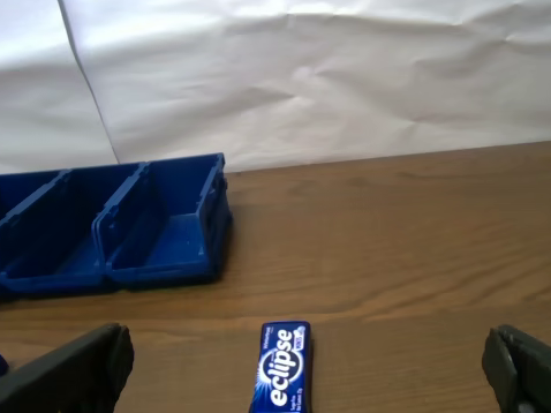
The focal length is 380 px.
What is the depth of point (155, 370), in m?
0.297
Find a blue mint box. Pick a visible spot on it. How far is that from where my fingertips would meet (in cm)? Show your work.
Where the fingertips would meet: pixel (313, 325), depth ≈ 9.9 cm
Blue mint box: pixel (285, 359), depth ≈ 26.7 cm
Ahead = object depth − fingertip depth = 26.7 − 9.9 = 16.8 cm
Right of the fingertips ≈ -2.0 cm
Down from the fingertips ≈ 7.6 cm
Total distance = √(ahead² + right² + down²) = √(16.8² + (-2.0)² + 7.6²) = 18.5 cm
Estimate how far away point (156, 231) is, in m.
0.457
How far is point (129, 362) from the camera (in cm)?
9.8
